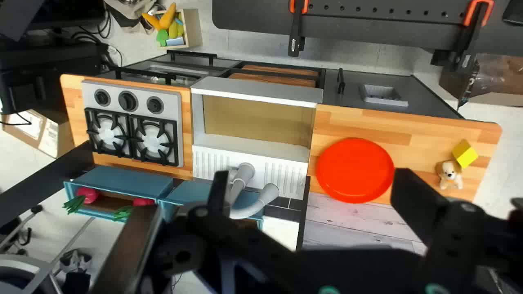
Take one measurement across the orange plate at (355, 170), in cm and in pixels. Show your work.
True size ≈ 17.6 cm
Opposite edges: (348, 203), (360, 138)
Size in the image = √((360 - 348)² + (203 - 138)²) = 66 px
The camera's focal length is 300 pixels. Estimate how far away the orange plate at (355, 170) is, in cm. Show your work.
Distance = focal length · true size / size in the image = 300 · 17.6 / 66 = 80.0 cm
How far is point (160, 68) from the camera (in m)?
1.108
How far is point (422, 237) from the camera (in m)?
0.134
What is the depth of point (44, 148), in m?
1.579
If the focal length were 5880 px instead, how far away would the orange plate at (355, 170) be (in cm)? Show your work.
Distance = focal length · true size / size in the image = 5880 · 17.6 / 66 = 1568.0 cm
